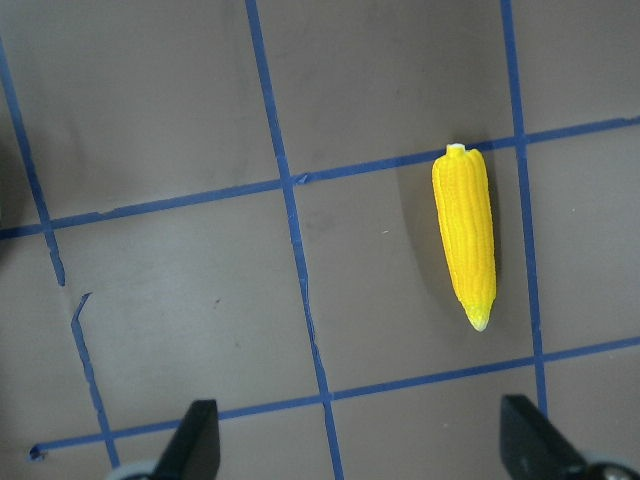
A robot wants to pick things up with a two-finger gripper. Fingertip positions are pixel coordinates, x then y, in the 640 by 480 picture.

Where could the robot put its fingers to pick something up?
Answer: [[430, 246], [496, 231]]

